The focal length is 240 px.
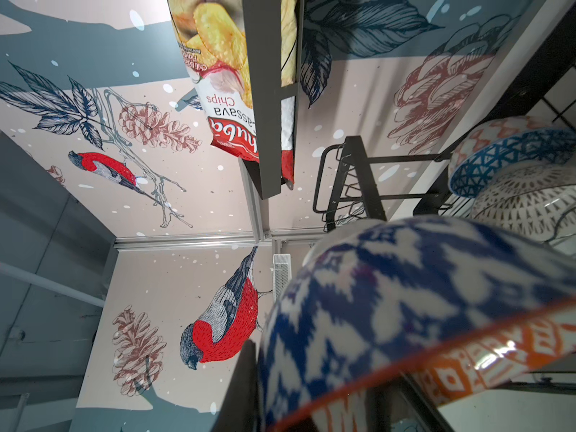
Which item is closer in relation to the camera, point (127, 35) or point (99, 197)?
point (127, 35)

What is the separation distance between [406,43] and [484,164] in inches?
9.17

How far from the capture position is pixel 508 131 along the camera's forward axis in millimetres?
287

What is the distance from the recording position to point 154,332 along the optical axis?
72.1 cm

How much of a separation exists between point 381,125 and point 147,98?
1.581ft

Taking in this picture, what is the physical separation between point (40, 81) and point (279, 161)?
1.512 feet

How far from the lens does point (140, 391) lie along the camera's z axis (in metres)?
0.651

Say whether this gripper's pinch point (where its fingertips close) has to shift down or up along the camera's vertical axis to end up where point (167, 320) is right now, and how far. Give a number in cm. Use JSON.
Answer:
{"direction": "down", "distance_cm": 26.2}

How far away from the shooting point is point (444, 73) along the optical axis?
0.456 meters

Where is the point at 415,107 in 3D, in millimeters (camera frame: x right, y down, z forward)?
(249, -202, 509)

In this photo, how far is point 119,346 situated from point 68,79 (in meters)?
0.688

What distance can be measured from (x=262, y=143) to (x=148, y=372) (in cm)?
72.8

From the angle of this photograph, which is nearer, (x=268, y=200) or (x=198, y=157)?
(x=198, y=157)

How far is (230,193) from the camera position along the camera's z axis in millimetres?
689

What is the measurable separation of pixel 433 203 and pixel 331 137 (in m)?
0.238

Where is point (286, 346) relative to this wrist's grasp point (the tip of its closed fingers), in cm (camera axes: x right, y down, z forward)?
(0.9, -1.8, -3.2)

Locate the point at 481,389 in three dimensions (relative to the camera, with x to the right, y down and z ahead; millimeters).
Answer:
(90, 76, 125)

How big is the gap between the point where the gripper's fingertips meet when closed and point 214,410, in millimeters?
731

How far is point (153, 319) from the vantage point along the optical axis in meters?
0.738

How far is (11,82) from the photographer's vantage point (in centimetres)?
38.6

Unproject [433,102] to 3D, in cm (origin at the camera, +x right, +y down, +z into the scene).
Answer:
(27.8, -20.7, 50.0)

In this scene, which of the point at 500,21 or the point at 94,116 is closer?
the point at 500,21

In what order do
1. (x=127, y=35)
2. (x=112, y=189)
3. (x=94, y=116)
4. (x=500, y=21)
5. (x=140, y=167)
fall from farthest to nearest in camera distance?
(x=112, y=189) > (x=140, y=167) > (x=94, y=116) > (x=500, y=21) > (x=127, y=35)

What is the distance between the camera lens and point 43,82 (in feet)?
1.295

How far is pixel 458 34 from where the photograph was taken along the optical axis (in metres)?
0.405

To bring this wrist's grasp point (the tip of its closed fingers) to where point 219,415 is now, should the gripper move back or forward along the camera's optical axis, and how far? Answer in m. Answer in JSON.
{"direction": "back", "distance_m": 0.034}

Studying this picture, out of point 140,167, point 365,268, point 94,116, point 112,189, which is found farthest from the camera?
point 112,189
